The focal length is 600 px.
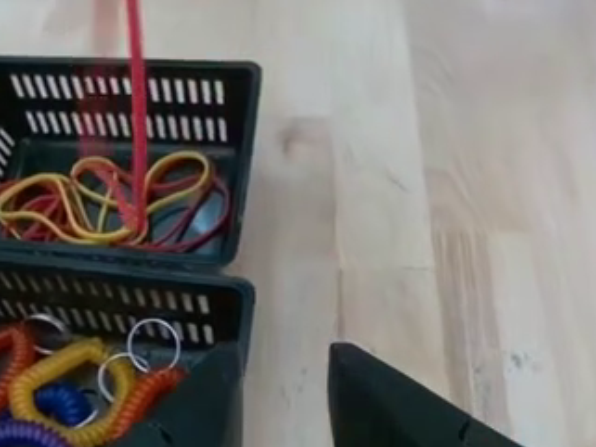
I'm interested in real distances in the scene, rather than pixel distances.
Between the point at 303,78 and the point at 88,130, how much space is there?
13.1 cm

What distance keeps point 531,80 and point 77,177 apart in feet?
0.864

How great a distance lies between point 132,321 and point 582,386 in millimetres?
198

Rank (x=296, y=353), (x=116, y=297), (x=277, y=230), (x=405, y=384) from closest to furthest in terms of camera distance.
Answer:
1. (x=405, y=384)
2. (x=116, y=297)
3. (x=296, y=353)
4. (x=277, y=230)

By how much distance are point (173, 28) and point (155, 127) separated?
0.336 feet

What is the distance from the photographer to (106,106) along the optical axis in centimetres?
31.4

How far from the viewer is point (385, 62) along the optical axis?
0.375 meters

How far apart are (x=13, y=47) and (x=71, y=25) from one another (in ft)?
0.134

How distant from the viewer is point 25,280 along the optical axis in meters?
0.247

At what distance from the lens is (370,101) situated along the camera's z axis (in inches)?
14.10

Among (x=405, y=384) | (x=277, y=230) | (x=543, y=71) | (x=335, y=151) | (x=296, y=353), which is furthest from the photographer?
(x=543, y=71)

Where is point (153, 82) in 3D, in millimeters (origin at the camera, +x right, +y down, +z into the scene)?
(-73, -71, 299)

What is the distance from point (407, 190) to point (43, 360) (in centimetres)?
20.0

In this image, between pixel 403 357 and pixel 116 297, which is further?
pixel 403 357

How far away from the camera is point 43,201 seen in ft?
0.998

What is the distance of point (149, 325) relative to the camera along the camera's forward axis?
262mm

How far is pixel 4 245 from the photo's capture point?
0.789 feet

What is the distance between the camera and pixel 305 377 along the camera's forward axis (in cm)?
27.1

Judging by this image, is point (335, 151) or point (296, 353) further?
point (335, 151)

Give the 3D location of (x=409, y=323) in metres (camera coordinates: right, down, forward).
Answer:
(0.051, 0.047, 0.286)

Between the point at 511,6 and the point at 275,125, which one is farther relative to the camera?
the point at 511,6

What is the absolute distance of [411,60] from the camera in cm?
37.6

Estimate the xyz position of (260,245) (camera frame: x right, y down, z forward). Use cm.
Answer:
(-2.0, 1.2, 30.7)
